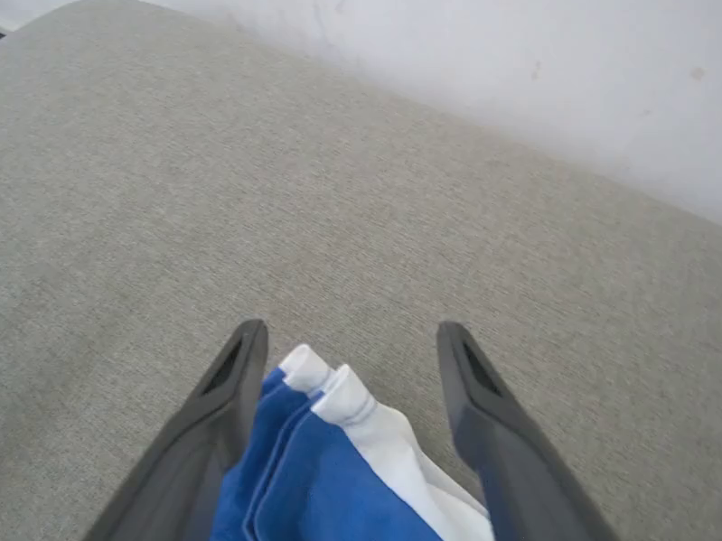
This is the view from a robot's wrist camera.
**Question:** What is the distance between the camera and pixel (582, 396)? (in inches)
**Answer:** That's 10 in.

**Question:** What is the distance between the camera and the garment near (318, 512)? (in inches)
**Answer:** That's 7 in.

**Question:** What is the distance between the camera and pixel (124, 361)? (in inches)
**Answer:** That's 10 in.

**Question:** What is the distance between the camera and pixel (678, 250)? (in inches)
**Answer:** That's 12 in.

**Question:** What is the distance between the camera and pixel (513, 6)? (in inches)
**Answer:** That's 16 in.

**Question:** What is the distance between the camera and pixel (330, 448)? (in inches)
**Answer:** That's 7 in.

